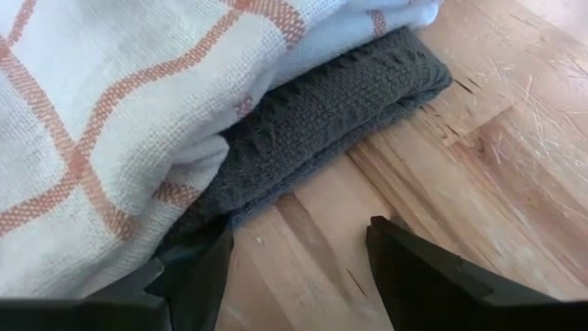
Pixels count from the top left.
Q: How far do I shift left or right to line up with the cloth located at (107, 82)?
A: 5.2 cm left
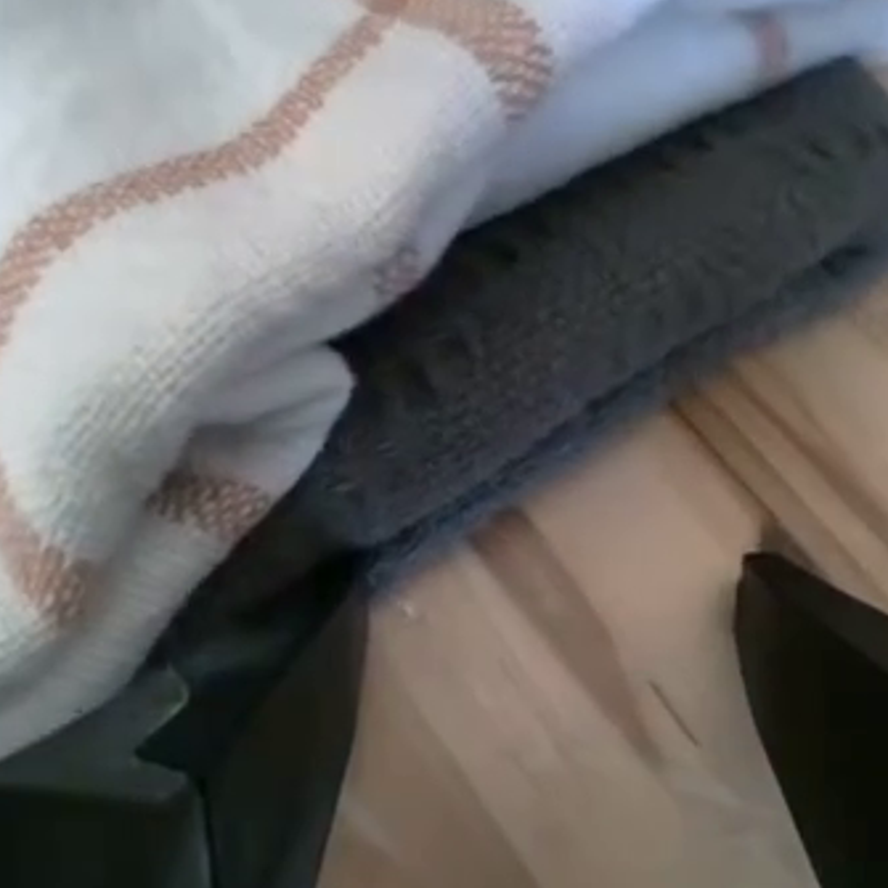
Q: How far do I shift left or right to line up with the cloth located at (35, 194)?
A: 5.1 cm left
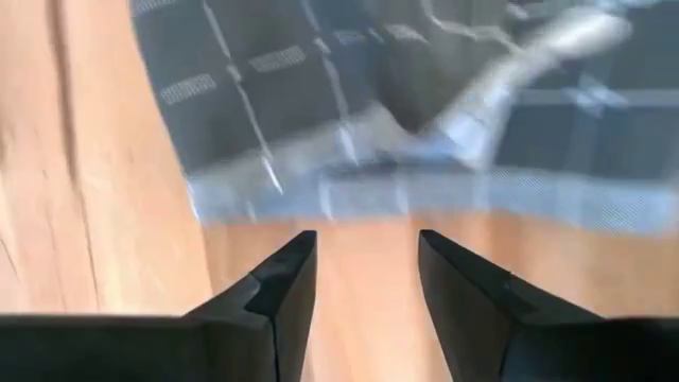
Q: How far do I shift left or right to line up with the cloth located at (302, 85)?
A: 2.5 cm left
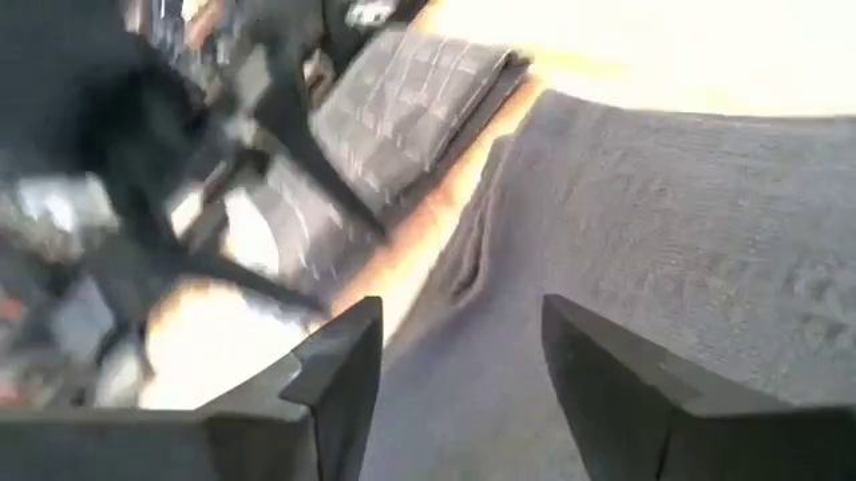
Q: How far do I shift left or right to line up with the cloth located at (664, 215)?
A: 8.0 cm right
